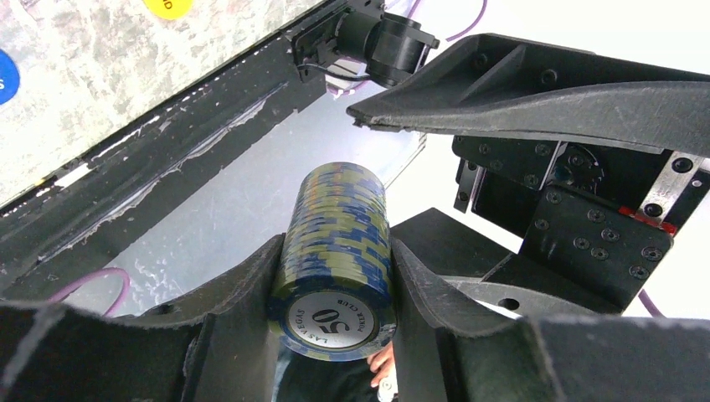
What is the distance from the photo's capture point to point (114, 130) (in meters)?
0.350

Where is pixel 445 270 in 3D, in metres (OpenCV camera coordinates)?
(0.041, 0.030, 0.160)

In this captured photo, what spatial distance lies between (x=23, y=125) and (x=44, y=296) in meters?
0.185

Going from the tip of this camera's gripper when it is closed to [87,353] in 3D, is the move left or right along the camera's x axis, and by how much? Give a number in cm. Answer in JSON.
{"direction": "left", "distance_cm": 2.3}

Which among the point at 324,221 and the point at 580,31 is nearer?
the point at 324,221

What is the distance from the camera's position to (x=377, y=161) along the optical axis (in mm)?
875

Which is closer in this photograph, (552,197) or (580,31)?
(552,197)

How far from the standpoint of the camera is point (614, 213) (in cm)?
14.8

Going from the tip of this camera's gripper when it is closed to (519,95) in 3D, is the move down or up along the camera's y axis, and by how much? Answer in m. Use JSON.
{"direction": "up", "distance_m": 0.060}

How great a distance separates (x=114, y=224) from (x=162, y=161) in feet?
0.279

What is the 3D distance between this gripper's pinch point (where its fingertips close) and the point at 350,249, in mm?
42

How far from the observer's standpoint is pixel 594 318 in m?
0.033

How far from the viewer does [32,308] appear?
3.5 centimetres

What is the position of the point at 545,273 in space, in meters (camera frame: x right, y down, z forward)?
(0.087, 0.032, 0.164)

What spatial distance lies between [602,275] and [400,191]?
93.4 cm

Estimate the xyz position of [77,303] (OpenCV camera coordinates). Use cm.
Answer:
(-31.4, 11.4, 40.5)

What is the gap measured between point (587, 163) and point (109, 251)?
1.507ft

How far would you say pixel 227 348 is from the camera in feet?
0.239

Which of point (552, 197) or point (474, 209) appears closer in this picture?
point (552, 197)

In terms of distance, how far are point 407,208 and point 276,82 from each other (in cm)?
68.0

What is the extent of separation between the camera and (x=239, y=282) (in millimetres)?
93

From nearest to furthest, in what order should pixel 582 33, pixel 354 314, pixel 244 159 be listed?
pixel 354 314
pixel 244 159
pixel 582 33

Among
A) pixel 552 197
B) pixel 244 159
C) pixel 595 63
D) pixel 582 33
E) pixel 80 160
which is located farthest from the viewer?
pixel 582 33

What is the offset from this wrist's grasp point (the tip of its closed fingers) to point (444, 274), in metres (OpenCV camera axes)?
(0.046, 0.014, 0.009)

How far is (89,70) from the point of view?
1.014 ft

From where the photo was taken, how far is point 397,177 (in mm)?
1055

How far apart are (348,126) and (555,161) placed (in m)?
0.552
